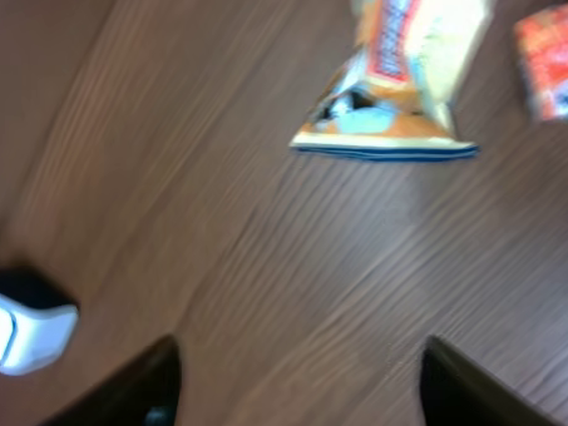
depth to the spot at (x=223, y=181) - 41.5 cm
sensor-to-spot at (x=429, y=406) distance - 8.6 cm
d_depth(the spot at (x=0, y=211), the spot at (x=445, y=100)) - 20.4 cm
estimated depth of the spot at (x=503, y=95) - 31.6 cm
Euclidean distance the spot at (x=232, y=291) to the spot at (x=503, y=95) - 31.1 cm
